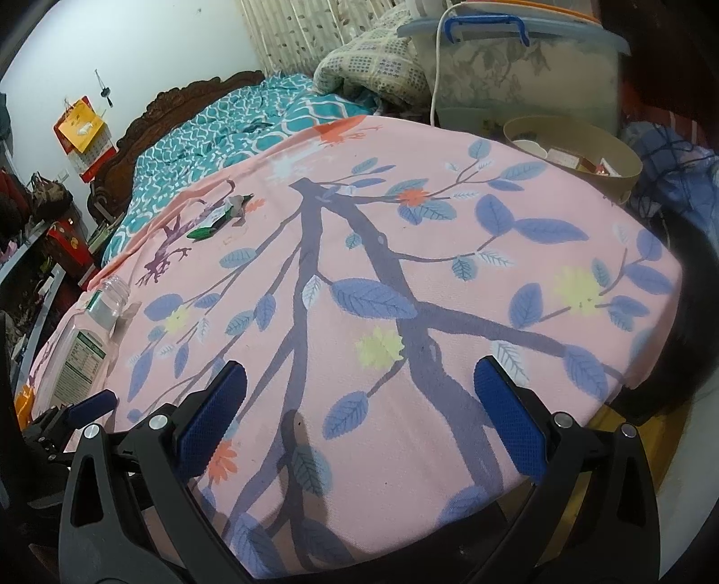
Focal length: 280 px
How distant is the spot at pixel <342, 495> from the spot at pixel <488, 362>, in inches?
The distance is about 3.3 inches.
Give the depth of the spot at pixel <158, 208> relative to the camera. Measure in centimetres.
56.5 centimetres from the camera.
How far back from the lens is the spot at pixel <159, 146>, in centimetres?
About 140.5 centimetres from the camera.
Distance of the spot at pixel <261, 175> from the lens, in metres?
0.417 metres from the camera.
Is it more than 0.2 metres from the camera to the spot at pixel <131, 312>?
Yes.
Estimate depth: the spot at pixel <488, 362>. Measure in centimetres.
About 10.0 centimetres.
